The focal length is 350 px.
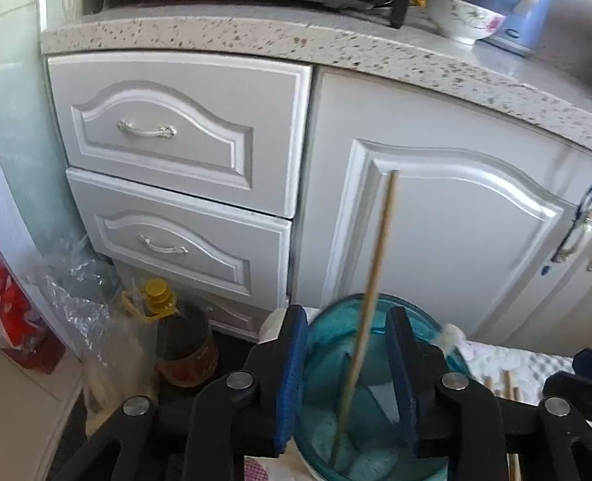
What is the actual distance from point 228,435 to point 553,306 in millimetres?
638

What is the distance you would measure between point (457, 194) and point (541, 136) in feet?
0.445

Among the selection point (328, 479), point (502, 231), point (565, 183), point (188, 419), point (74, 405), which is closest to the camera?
point (188, 419)

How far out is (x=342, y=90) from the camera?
364 millimetres

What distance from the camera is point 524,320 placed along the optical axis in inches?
20.79

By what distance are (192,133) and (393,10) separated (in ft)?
1.004

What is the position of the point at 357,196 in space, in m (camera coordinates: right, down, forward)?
(0.083, -0.060, 0.460)

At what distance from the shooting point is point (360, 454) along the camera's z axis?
17.9 cm

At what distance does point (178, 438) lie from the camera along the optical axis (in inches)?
2.73

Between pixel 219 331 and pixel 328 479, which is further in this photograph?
pixel 219 331

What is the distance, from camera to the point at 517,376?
310 mm

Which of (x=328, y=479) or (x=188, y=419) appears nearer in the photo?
(x=188, y=419)

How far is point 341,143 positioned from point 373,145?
40 mm

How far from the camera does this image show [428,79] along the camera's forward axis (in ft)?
1.007

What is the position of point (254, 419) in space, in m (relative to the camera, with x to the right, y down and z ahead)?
(-0.011, 0.041, 0.072)

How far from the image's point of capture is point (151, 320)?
0.534 meters

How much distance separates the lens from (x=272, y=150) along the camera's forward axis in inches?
16.55

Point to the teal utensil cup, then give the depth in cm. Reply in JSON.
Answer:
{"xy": [437, 476], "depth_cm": 15.1}
